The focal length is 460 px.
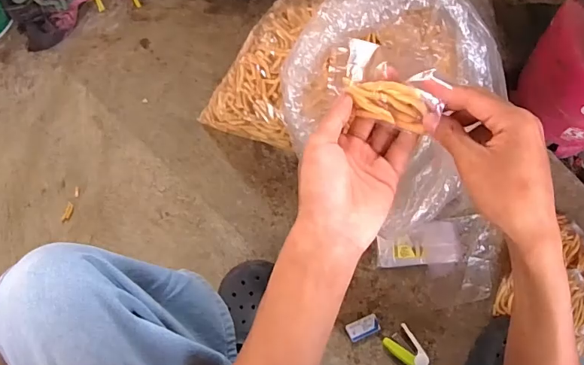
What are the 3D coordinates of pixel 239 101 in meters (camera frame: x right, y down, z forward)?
(-0.089, -0.137, 0.772)

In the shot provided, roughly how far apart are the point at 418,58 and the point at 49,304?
23.71 inches

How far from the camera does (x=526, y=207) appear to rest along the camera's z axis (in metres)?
0.285

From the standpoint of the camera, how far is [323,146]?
1.112ft

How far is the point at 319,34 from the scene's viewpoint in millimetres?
590

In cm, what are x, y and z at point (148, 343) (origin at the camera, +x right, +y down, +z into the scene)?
(-11.4, 12.7, 33.6)

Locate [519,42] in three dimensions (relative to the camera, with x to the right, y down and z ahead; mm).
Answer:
(487, -298, 875)

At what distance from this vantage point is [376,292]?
77.9 cm

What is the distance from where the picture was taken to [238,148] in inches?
33.89

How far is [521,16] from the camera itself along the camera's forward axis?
2.832 feet

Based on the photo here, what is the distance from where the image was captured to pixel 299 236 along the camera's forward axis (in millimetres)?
339

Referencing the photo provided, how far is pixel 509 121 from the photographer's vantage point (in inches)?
11.49

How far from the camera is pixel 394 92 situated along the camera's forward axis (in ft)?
1.164
